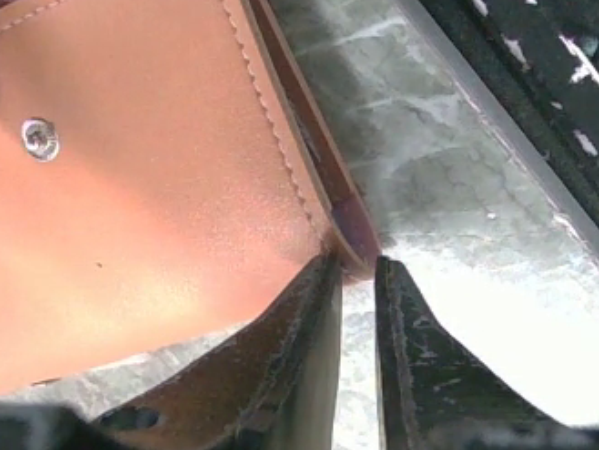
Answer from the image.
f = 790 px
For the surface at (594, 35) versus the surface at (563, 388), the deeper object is the surface at (563, 388).
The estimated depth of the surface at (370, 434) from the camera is 18.6 centimeters.
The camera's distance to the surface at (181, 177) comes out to 15.2 centimeters.
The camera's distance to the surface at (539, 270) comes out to 15.7 centimeters.
